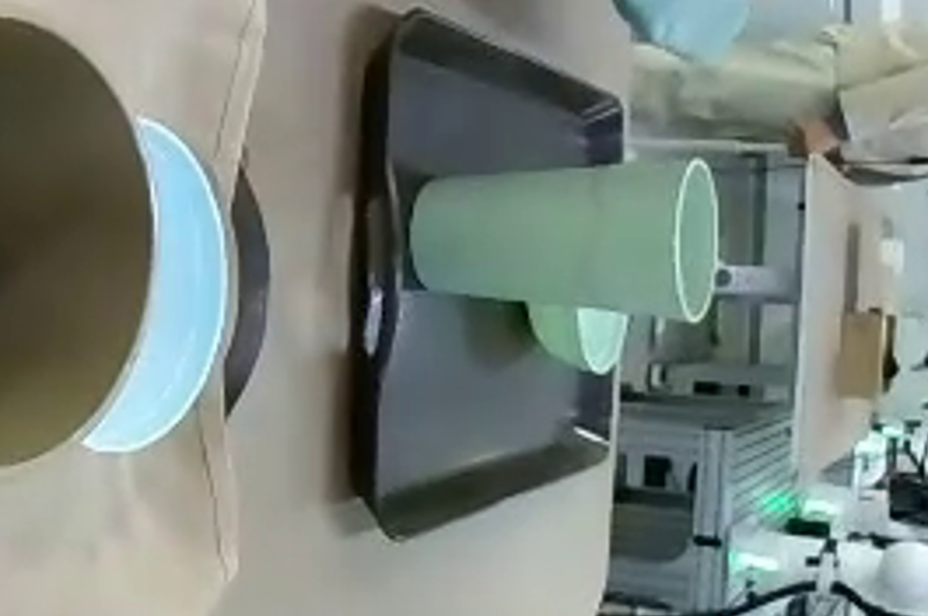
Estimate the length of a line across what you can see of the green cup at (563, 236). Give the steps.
True size ≈ 6.9 cm
Edges: (563, 173), (563, 302)
Size in the image = 302 − 173 = 129 px
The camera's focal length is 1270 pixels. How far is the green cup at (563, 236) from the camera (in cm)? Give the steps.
Distance = focal length × true size / size in the image = 1270 × 6.9 / 129 = 67.9 cm
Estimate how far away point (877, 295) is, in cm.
293.4
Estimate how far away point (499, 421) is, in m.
0.85
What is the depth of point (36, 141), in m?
0.26
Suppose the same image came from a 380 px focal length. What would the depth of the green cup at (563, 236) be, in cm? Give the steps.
Distance = focal length × true size / size in the image = 380 × 6.9 / 129 = 20.3 cm
